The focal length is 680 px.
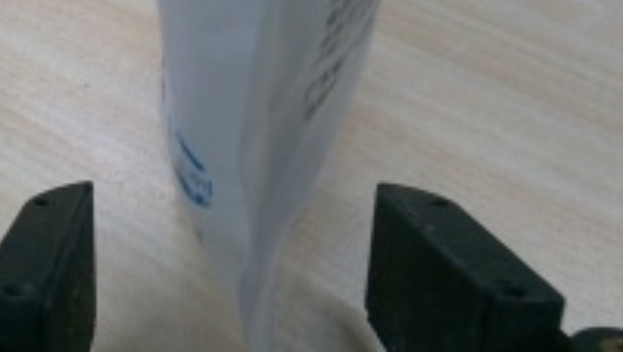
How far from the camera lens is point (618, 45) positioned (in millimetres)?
160

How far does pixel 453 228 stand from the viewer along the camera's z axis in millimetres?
85

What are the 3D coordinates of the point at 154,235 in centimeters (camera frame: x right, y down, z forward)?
(-2.9, 1.1, 12.2)

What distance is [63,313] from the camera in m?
0.069

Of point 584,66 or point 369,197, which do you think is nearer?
point 369,197

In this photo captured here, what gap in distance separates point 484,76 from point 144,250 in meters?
0.080

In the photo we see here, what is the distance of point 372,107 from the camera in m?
0.144

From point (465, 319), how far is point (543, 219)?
65 millimetres

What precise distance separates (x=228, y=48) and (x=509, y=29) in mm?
124

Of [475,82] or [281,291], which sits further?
[475,82]

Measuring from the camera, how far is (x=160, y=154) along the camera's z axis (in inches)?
5.21

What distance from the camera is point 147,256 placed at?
0.392 ft

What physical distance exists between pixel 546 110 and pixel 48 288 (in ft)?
0.372

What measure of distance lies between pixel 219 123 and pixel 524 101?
0.352 feet

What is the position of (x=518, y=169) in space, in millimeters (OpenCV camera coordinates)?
(38, -1, 139)

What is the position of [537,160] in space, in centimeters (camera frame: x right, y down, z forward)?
(4.2, -0.3, 14.1)

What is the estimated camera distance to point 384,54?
0.500ft

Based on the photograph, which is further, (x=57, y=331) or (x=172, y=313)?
(x=172, y=313)

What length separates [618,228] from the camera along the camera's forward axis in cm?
13.4

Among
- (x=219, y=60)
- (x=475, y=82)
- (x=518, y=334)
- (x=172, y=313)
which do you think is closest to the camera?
(x=219, y=60)

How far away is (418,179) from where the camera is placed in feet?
0.445

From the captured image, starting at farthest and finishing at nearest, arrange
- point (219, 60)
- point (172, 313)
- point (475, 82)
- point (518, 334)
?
point (475, 82), point (172, 313), point (518, 334), point (219, 60)

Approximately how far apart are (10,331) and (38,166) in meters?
0.072
